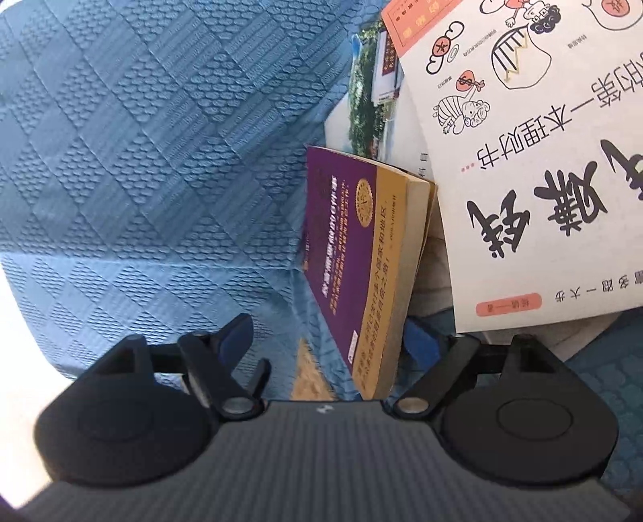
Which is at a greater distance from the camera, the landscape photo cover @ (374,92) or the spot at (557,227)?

landscape photo cover @ (374,92)

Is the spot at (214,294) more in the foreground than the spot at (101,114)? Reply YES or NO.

NO

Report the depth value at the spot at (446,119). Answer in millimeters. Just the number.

124

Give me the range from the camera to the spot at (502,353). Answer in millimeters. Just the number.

75

